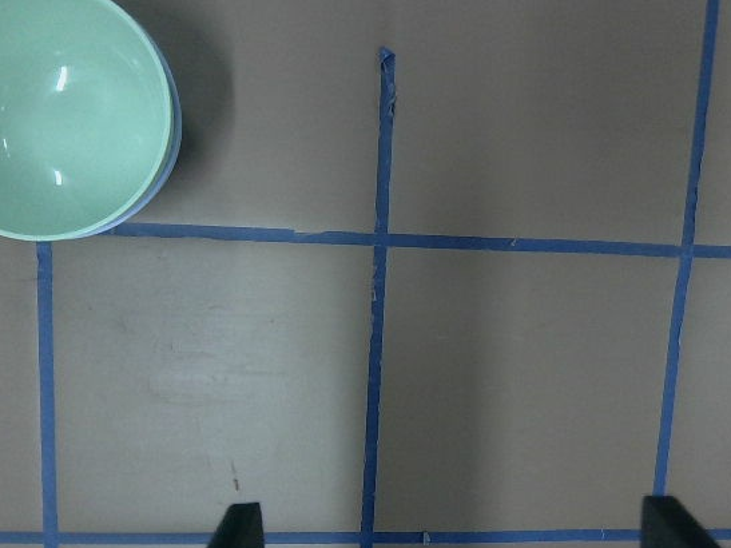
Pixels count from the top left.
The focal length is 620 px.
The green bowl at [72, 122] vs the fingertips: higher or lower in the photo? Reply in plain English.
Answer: The green bowl at [72, 122] is higher in the photo.
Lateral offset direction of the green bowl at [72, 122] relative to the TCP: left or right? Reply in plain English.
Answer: I'd say left.
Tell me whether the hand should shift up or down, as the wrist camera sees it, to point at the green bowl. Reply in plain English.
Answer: It has to go up to point at the green bowl.
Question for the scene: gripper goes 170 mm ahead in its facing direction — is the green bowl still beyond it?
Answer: yes
